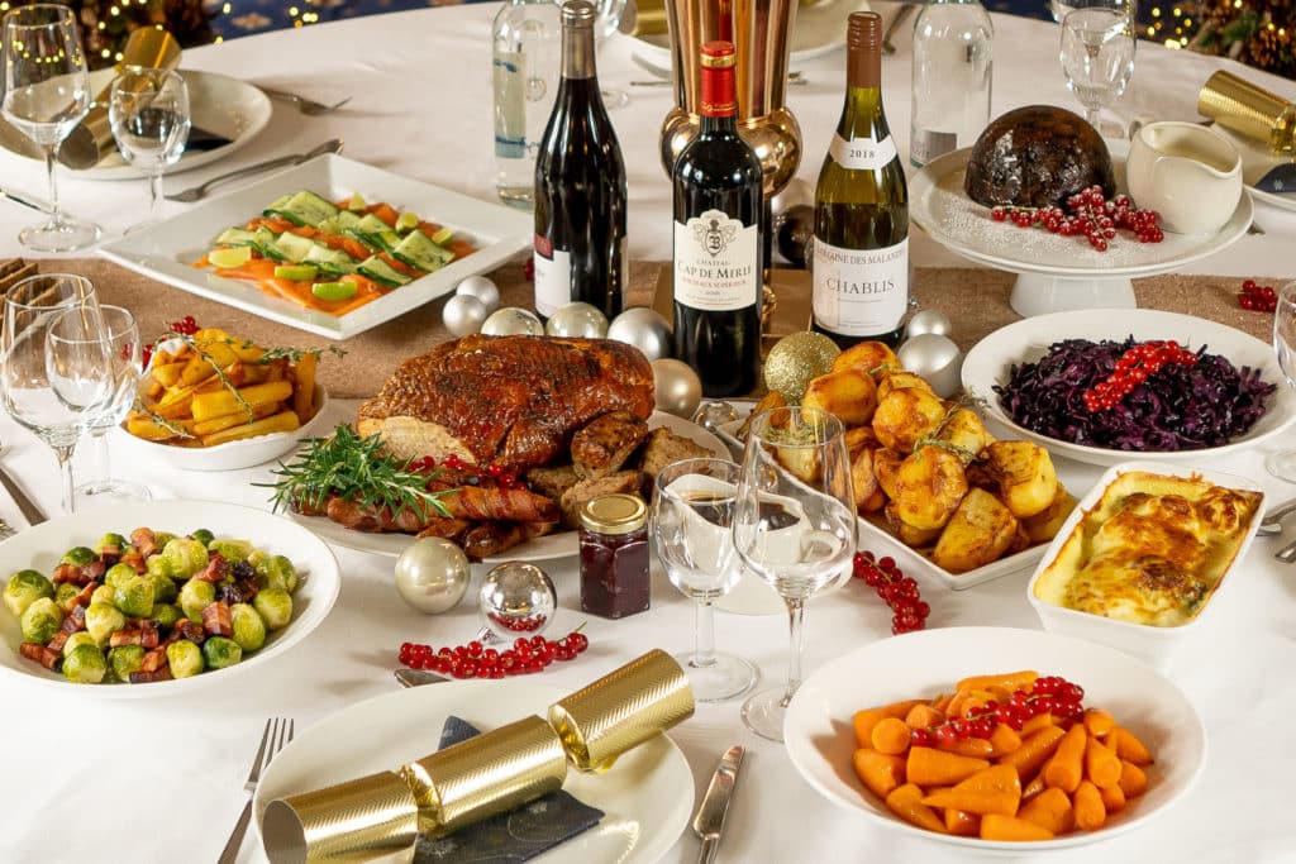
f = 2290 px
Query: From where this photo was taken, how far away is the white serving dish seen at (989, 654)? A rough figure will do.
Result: approximately 5 ft
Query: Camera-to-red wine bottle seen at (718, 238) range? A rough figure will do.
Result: approximately 6 ft
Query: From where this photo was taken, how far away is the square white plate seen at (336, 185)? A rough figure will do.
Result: approximately 8 ft
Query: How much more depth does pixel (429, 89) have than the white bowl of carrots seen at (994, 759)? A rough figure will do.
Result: approximately 4 ft
